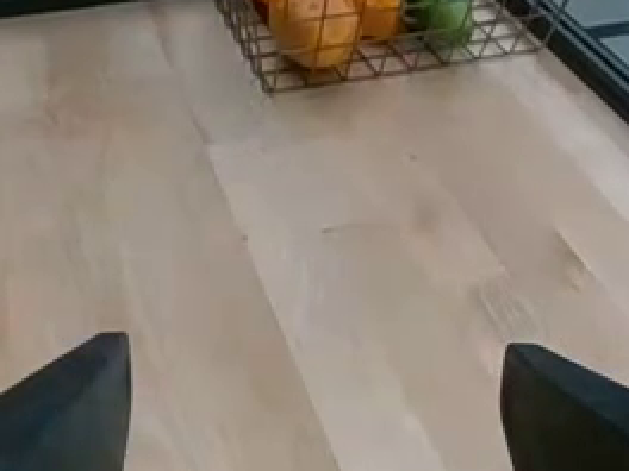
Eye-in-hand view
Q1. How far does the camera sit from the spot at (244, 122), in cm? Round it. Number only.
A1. 54

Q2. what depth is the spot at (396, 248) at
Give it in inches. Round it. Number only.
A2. 18

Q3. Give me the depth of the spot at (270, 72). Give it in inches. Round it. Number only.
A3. 23

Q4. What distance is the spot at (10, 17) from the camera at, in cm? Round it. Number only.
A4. 62

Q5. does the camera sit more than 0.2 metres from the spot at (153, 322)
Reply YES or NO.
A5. YES

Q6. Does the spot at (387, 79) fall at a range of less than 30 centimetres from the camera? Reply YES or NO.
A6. NO

